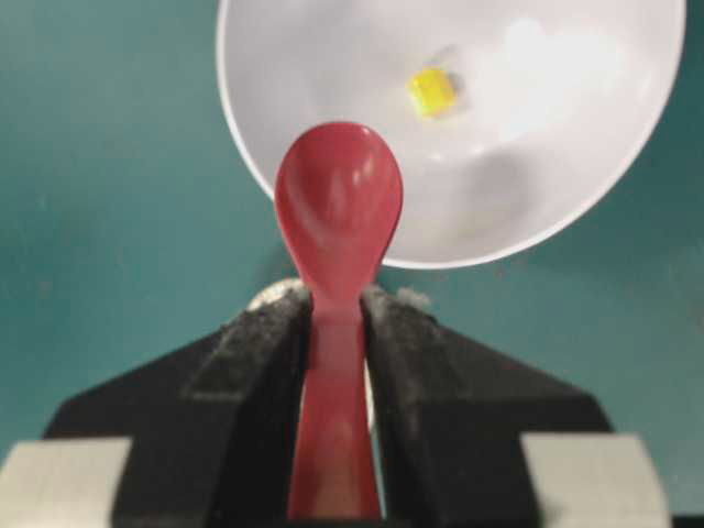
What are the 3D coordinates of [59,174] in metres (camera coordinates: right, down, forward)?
(-0.149, -0.052, 0.370)

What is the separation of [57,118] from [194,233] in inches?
3.89

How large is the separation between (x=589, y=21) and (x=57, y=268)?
0.283 meters

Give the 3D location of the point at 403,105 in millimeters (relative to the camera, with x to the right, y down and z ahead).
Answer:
(22, -68, 289)

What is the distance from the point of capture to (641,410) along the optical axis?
280mm

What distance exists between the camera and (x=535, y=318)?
291 millimetres

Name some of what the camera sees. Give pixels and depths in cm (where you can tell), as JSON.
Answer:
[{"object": "bowl", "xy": [550, 132], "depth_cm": 27.0}, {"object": "empty scoop", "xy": [337, 199]}]

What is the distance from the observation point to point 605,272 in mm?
279

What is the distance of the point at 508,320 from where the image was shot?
0.968 feet

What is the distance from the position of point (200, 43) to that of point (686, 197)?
22.0 cm

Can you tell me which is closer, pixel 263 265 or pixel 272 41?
pixel 272 41

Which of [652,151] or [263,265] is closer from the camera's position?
[652,151]

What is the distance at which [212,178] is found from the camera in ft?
1.107

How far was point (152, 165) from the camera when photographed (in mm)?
349

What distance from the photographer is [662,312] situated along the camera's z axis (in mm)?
273

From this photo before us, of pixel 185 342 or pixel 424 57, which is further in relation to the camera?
pixel 185 342

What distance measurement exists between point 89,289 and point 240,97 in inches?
6.39

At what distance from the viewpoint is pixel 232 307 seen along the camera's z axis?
342mm
